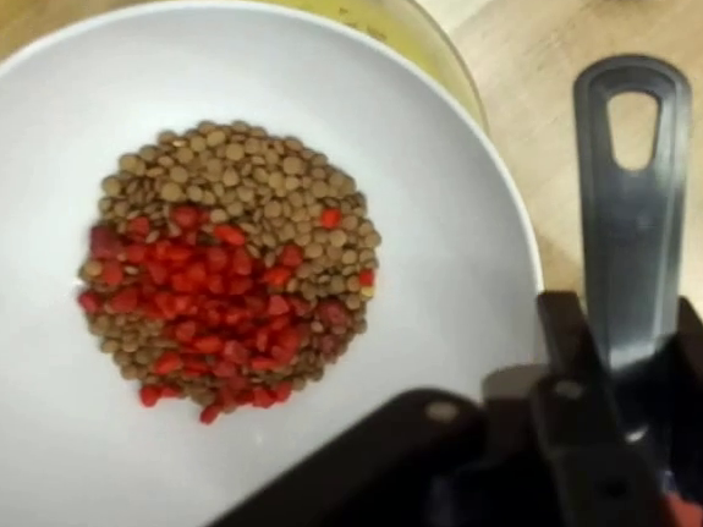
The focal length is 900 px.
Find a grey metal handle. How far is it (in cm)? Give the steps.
Pixel: (631, 199)
Edges: (633, 55), (633, 378)
Apparent span = 378 − 55 = 323 px
True span ≈ 5.2 cm
Depth = focal length × true span / apparent span = 900 × 5.2 / 323 = 14.5 cm
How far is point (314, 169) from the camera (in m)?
0.281
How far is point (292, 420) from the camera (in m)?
0.300
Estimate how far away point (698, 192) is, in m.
0.412
